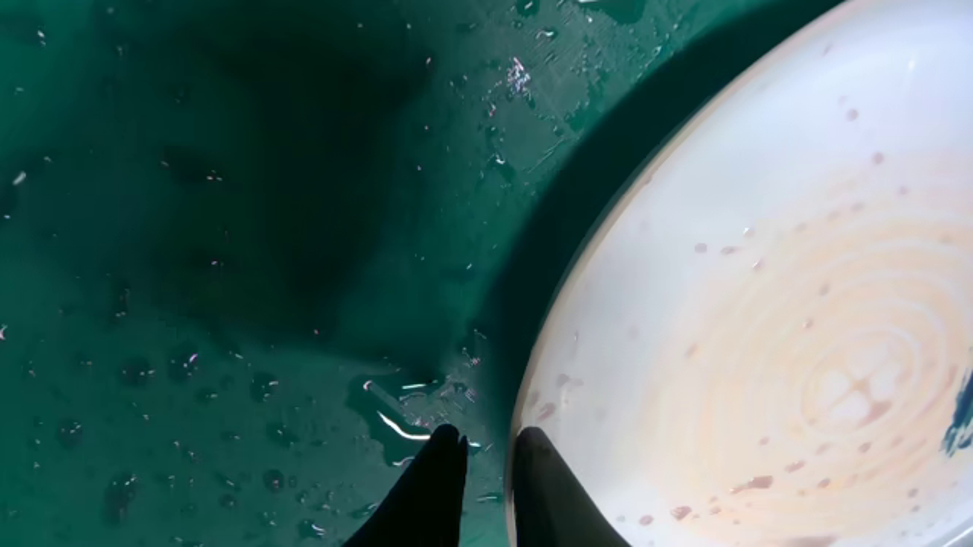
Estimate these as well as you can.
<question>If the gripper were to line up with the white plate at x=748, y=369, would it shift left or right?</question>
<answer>Right</answer>
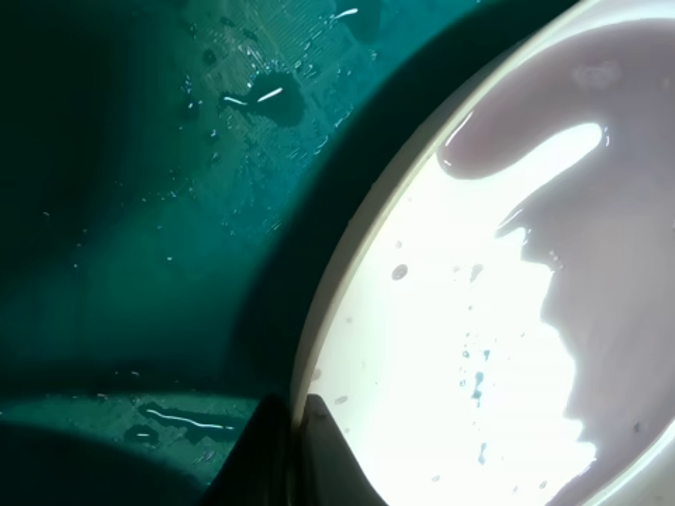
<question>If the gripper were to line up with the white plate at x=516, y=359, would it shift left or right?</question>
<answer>Right</answer>
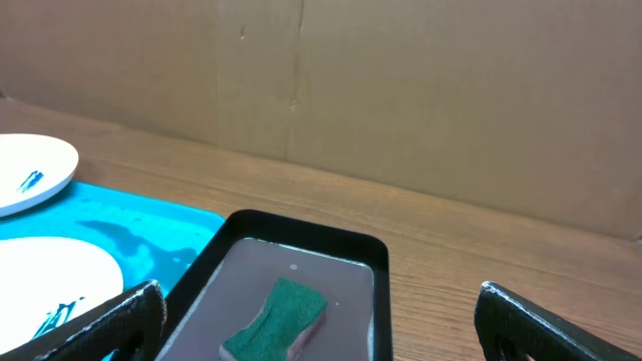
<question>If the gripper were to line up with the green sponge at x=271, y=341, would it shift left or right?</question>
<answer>Left</answer>
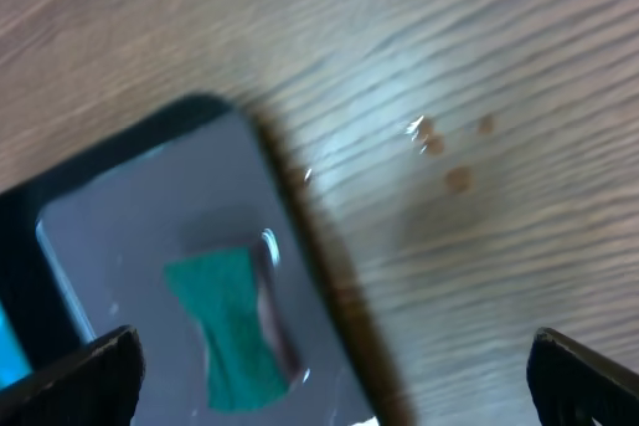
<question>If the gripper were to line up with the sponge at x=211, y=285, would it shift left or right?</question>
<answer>Left</answer>
